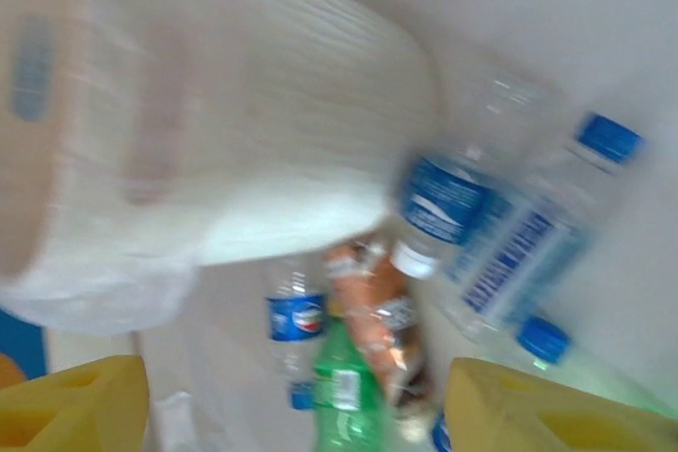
Q: Would the fingertips end up beyond the white cap near 416,265 if the gripper moved forward exactly 6 inches? Reply YES or NO.
A: NO
Q: Would the white cap near 416,265 be to the right of the fingers in this picture? Reply YES or NO.
A: YES
Q: What should the robot do to move the green bottle near 349,403 to where the white cap near 416,265 is? Give the distances along the camera's left/right, up/down and forward/back.
A: 1.8 inches right / 4.7 inches up / 1.4 inches back
